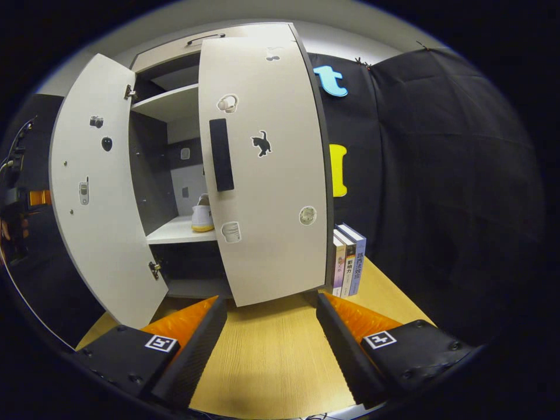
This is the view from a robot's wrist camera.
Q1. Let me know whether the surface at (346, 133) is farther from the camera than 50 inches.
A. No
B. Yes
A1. A

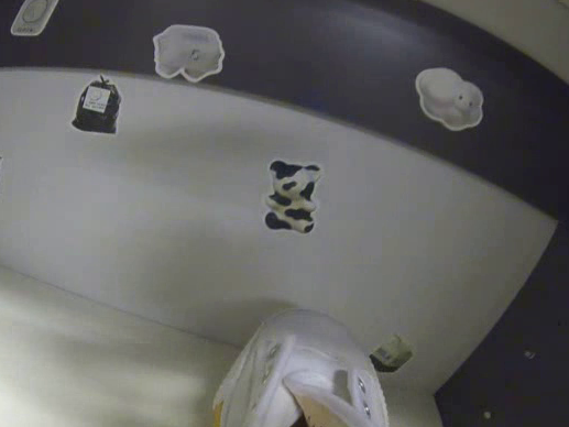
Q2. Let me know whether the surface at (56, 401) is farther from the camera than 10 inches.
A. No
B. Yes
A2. A

